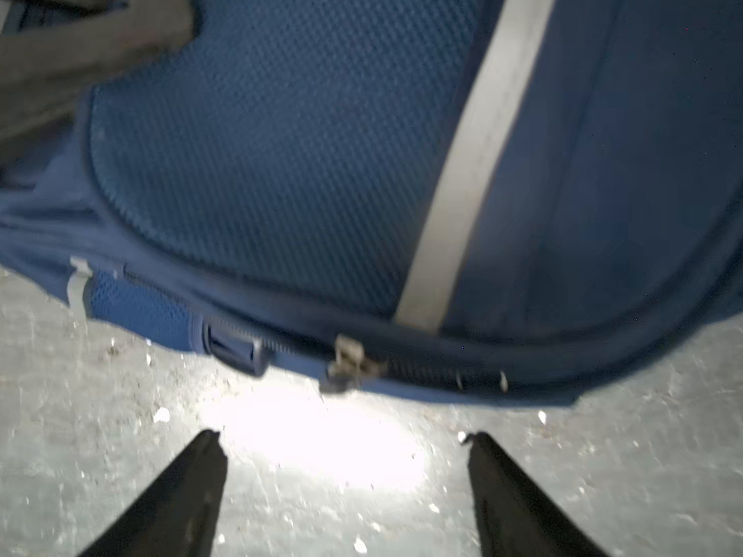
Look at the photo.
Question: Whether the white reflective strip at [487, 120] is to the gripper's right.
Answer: Yes.

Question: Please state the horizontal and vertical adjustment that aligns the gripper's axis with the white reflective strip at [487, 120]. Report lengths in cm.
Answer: It's 3.0 cm right and 7.8 cm up.

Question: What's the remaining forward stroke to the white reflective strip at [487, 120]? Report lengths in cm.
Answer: Still 2.0 cm.

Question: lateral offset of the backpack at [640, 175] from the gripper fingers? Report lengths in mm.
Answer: Approximately 69 mm right.

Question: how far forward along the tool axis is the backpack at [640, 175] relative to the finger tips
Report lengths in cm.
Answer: 1.9 cm along the approach axis.

